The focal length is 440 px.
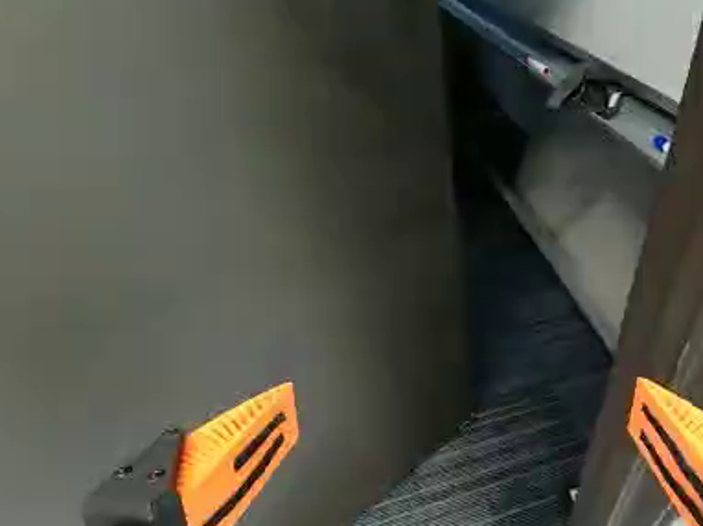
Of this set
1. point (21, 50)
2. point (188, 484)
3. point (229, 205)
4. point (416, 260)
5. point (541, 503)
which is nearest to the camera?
point (188, 484)

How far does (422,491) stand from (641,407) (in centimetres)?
94.5

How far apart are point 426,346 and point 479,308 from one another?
1.999ft

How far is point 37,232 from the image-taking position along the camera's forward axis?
0.444m

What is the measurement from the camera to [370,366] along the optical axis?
745 mm

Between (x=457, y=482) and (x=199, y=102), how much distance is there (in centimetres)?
90.5

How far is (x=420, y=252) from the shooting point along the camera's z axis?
68.5 centimetres

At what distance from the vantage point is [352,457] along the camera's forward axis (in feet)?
2.738

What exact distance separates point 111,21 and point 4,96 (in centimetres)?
9.4

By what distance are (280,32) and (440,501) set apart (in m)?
0.930

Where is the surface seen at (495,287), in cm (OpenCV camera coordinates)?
(47.9, 8.2, 141.2)

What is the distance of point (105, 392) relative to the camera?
1.808 ft

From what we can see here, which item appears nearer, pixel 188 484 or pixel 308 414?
pixel 188 484

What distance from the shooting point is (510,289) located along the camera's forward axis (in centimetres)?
138.8

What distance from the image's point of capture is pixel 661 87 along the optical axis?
0.638 meters

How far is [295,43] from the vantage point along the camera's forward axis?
1.518ft

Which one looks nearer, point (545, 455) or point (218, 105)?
point (218, 105)

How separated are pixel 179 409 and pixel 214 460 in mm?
508

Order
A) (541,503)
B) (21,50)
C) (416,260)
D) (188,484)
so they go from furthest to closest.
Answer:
(541,503) → (416,260) → (21,50) → (188,484)

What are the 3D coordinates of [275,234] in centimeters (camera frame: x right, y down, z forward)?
(-8.4, -3.1, 54.7)

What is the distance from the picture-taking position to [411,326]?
0.758m

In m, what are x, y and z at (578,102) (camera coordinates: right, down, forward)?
(0.432, -0.313, 0.792)

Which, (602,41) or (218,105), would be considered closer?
(218,105)
